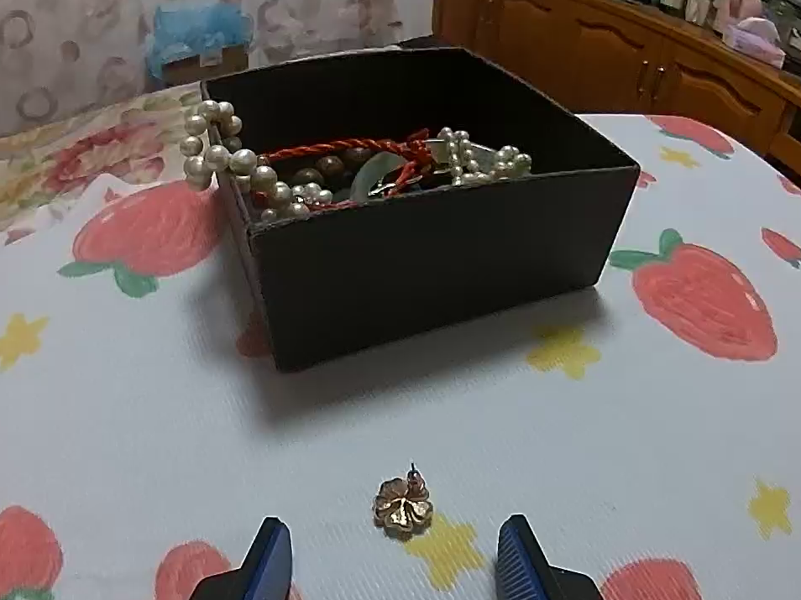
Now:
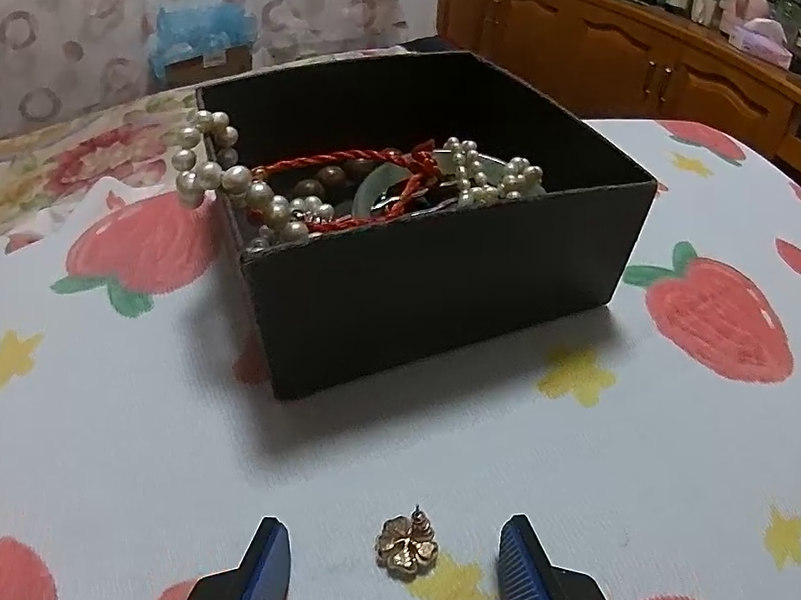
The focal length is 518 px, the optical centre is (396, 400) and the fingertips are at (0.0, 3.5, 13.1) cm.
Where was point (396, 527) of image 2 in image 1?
[393, 488]
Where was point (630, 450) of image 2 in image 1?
[616, 422]
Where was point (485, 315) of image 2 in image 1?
[477, 293]
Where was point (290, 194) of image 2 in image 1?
[291, 181]
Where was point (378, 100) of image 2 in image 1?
[373, 95]
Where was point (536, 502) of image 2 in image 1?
[528, 478]
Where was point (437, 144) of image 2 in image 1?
[431, 134]
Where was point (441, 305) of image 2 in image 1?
[435, 281]
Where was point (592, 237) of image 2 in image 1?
[577, 219]
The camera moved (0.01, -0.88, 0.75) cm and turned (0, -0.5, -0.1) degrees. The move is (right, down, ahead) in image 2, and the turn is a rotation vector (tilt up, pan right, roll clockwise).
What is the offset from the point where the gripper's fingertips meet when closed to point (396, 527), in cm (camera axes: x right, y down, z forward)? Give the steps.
Same point in image 1: (393, 488)
Lens distortion: small
With the camera's turn undone = (393, 488) rotated by (0, 0.5, 0.1) degrees = (397, 488)
Parallax in y = 488 - 527 = -39 px
Pixels from centre = 488 - 400 = 88 px
Depth = (focal length × move down - pixels from centre × move ahead) / parallax = (518 × (-0.88) - 88 × 0.75) / (-39) = (-455.84 - 66) / (-39) = -521.84 / (-39) = 13.4 cm
Right of the camera = (x - centre x) × depth / focal length = (396 - 396) × 13.4 / 518 = 0.0 cm
Down from the camera = (y - centre y) × depth / focal length = (527 - 400) × 13.4 / 518 = 3.3 cm
From the fingertips = (right, down, depth) - fingertips = (0.0, 3.3, 13.4) - (0.0, 3.5, 13.1) = (0.0, -0.2, 0.3) cm
Between the fingers? yes
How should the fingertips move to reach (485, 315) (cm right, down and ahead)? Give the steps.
Same point in image 1: (477, 293)
Lens distortion: too large to triangulate
Depth ≈ 15.8 cm
Right of the camera = (x - centre x) × depth / focal length = (485 - 396) × 15.8 / 518 = 2.7 cm
Down from the camera = (y - centre y) × depth / focal length = (315 - 400) × 15.8 / 518 = -2.6 cm
From the fingertips = (right, down, depth) - fingertips = (2.7, -2.6, 15.8) - (0.0, 3.5, 13.1) = (2.7, -6.1, 2.7) cm
Between the fingers? no
